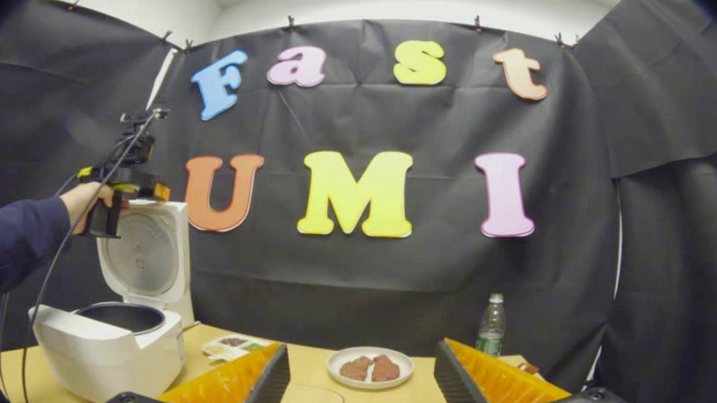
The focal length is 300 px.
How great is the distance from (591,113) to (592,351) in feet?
3.270

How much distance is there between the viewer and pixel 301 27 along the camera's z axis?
108.8 cm

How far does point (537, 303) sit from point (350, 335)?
59.1 cm

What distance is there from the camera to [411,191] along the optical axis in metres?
0.893

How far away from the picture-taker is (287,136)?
0.988m

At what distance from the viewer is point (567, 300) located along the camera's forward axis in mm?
709

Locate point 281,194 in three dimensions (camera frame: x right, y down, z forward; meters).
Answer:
(-0.250, -0.030, 0.943)

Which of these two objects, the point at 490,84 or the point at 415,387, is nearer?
the point at 415,387

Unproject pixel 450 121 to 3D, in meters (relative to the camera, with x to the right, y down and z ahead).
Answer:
(0.307, -0.310, 0.928)

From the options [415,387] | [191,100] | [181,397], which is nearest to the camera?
[181,397]

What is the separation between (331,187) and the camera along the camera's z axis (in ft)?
3.066

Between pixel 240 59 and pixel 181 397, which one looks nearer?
pixel 181 397

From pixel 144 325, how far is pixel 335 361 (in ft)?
1.438

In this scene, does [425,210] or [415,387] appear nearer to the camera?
[415,387]

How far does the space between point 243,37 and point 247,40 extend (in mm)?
45

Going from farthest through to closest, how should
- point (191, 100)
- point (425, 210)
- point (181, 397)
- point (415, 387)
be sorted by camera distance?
1. point (191, 100)
2. point (425, 210)
3. point (415, 387)
4. point (181, 397)

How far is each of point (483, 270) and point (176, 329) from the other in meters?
0.801

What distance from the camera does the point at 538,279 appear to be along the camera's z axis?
0.749 meters

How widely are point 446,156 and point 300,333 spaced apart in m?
0.788

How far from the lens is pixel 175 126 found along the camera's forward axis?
957 mm

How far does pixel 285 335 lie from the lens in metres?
0.831

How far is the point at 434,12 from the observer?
43.49 inches

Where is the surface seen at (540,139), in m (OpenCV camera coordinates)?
(0.610, -0.253, 0.846)
